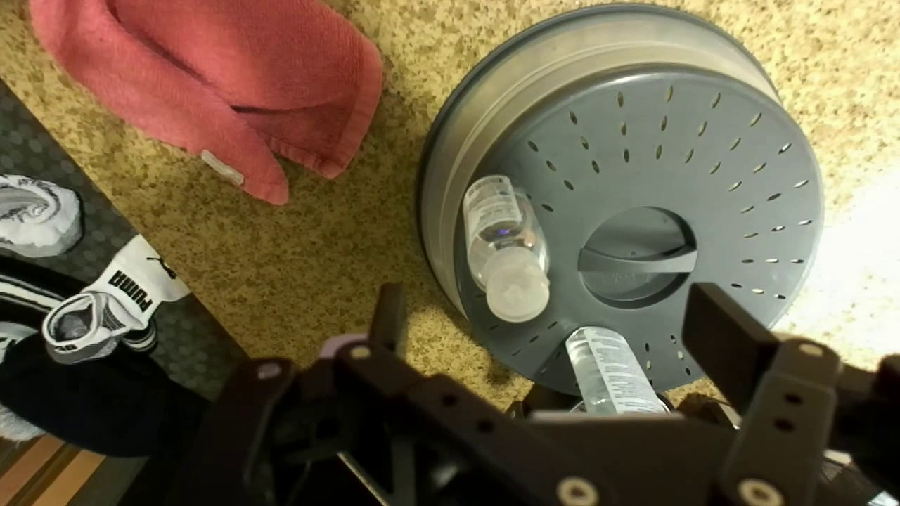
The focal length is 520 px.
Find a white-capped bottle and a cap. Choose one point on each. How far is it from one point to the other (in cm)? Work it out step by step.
White-capped bottle: pixel (504, 236), depth ≈ 21.3 cm
Cap: pixel (517, 283), depth ≈ 19.5 cm
Gap across the image ≈ 1.9 cm
Depth gap = 21.3 - 19.5 = 1.8 cm
Straight-line distance = sqrt(gap across the image^2 + depth gap^2) = sqrt(1.9^2 + 1.8^2) = 2.6 cm
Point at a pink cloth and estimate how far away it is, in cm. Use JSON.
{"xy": [242, 78], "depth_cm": 28.9}
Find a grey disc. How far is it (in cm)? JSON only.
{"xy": [657, 159], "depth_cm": 27.0}
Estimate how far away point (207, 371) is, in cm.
64.9
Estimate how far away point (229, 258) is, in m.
0.384
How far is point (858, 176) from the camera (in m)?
0.363
